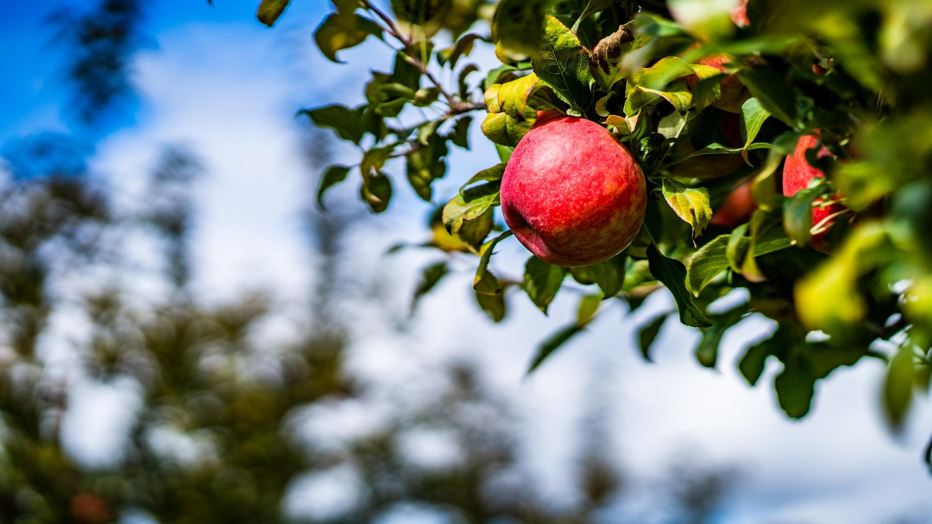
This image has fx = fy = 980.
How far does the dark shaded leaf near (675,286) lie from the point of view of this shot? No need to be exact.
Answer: roughly 21 in
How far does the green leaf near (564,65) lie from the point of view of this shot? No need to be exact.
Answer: roughly 20 in
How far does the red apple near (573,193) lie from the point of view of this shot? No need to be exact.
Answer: roughly 20 in
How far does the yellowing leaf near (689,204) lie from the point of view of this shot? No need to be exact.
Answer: roughly 19 in
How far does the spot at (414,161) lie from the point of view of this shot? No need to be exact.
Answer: roughly 25 in
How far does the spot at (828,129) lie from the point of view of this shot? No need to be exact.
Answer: roughly 17 in
